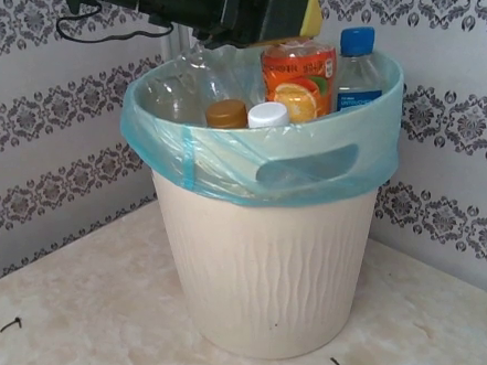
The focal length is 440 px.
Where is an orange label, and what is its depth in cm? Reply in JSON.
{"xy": [298, 81], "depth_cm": 39.1}
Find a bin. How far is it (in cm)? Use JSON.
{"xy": [266, 207], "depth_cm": 36.5}
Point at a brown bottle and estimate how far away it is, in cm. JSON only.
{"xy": [224, 114], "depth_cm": 41.5}
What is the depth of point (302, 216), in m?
0.371
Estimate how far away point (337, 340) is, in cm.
52.7
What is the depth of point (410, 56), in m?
0.515
